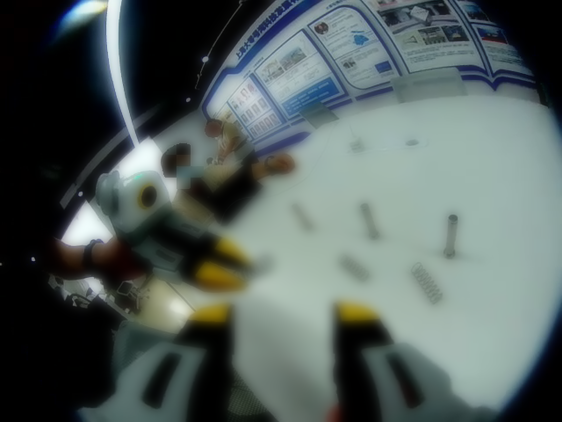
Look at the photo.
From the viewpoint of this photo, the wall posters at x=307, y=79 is 76.2 in away.
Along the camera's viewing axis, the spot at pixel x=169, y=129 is 142.4 in out.
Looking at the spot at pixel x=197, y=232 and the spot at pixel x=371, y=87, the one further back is the spot at pixel x=371, y=87.
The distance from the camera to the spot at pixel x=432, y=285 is 5.4 in.
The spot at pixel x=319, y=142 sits 32.0 in from the camera.
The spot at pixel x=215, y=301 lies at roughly 13.2 in from the camera.
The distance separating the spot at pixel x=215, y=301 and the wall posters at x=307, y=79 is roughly 102.4 in.
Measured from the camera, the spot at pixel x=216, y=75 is 105.7 in away.
